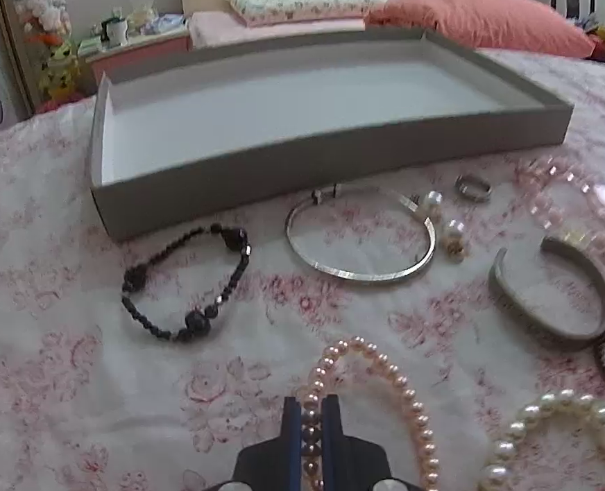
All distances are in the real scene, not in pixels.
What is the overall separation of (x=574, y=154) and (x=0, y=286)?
1.275ft

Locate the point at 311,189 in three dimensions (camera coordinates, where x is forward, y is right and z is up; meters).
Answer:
(0.229, 0.005, 0.030)

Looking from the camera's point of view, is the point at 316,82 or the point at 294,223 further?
the point at 316,82

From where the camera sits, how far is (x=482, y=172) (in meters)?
0.245

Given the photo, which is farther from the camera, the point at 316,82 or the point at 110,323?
the point at 316,82

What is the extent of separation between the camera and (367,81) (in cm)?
34.9

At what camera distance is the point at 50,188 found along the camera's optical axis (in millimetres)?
250

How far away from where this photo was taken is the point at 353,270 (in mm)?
185

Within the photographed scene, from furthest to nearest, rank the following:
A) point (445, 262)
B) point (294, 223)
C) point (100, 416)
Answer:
point (294, 223) → point (445, 262) → point (100, 416)

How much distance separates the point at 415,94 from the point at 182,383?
0.953 feet

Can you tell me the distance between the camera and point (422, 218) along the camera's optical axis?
21.1 centimetres

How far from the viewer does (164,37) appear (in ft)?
5.285

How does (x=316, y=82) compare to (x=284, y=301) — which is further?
(x=316, y=82)

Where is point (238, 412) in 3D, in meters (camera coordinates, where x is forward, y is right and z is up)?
(0.136, -0.022, -0.056)

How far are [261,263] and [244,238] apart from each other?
0.047 ft

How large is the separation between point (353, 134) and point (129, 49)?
5.775 feet

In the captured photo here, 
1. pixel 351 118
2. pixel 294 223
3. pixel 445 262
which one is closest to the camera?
pixel 445 262

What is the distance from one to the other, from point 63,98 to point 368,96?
1.846m

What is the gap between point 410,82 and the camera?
1.149ft

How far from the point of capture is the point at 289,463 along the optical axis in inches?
3.23

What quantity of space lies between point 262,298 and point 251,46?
277 mm

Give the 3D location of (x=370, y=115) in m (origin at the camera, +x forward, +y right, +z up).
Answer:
(0.298, 0.048, 0.095)

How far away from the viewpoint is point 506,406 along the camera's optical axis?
0.438ft
